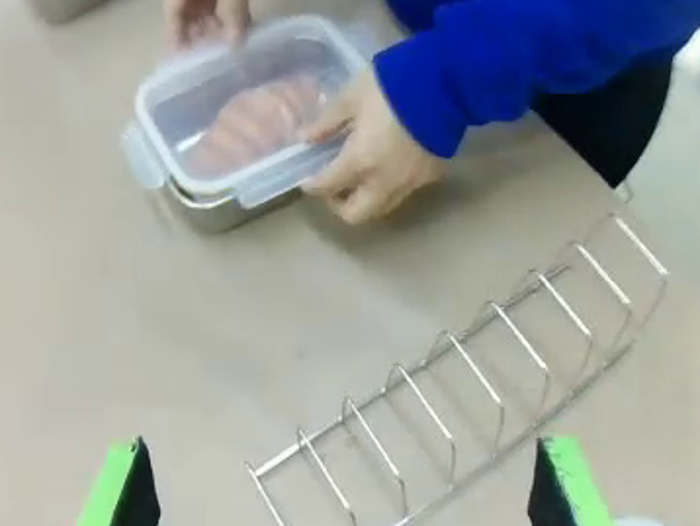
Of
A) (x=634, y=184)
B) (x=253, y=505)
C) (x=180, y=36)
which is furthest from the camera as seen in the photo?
(x=634, y=184)

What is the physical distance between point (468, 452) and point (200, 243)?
0.27m

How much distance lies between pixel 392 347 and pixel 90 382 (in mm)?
237

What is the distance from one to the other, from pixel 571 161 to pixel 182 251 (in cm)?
34.8

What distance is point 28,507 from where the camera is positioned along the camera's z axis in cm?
48.0

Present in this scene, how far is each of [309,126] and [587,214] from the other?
24.7cm

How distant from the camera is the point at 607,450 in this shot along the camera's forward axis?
49.0cm

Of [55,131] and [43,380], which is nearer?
[43,380]

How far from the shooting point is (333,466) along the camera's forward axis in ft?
1.62

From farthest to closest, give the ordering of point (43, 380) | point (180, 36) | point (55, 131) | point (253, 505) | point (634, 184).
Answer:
point (634, 184) > point (55, 131) > point (180, 36) > point (43, 380) > point (253, 505)

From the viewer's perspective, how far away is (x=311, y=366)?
53.1 cm

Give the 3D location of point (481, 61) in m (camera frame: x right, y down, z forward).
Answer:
(0.092, -0.138, 0.472)

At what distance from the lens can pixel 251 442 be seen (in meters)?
0.50

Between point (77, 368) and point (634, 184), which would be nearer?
point (77, 368)

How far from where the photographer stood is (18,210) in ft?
1.99

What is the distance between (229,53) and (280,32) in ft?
0.17

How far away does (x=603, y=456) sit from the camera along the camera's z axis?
489 millimetres

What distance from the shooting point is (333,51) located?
2.012ft

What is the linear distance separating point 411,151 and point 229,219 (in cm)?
16.2

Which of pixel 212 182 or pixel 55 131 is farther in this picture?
pixel 55 131

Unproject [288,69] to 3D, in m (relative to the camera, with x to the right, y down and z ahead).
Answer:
(-0.055, -0.175, 0.626)

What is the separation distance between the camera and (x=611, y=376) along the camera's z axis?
51.8cm

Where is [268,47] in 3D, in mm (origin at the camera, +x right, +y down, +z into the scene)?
(-71, -191, 609)
